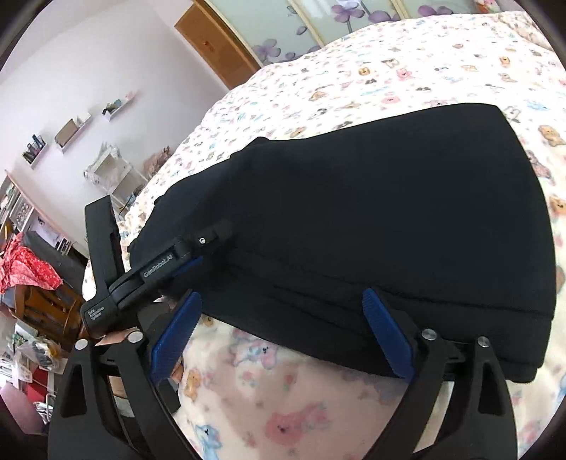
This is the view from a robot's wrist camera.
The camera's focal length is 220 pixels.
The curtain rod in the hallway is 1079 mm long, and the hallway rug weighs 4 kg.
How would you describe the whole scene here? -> A black garment lies on a bed covered with a pale sheet printed with colorful flowers and small animal-like figures. Dark gripper fingers with blue pads reach in from the bottom, and another black gripper device is near the garment on the left. Behind the bed there are white walls with small shelves, a brown door and panels decorated with purple flowers.
camera to the point at (252, 95) distance pls -> The point at (252, 95) is at a depth of 707 mm.
For this image, is the point at (166, 247) less than 70 mm away from the camera? True or false? -> false
Is the pants @ (389, 212) more distant from the camera than 240 mm? True or false? -> false
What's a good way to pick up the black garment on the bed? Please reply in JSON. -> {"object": "black garment", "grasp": "pinch a free edge of the fabric", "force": "gentle but firm", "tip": "lift slowly and avoid catching the sheet underneath"}
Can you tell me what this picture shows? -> A gripper with dark blue and black fingers is over a bed with a floral sheet, where a piece of black clothing is spread out.
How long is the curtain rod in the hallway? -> The curtain rod in the hallway is 1079 mm long.
How far off is the point at (248, 156) from whoever took this picture? -> From the viewpoint of this photo, the point at (248, 156) is 241 mm away.
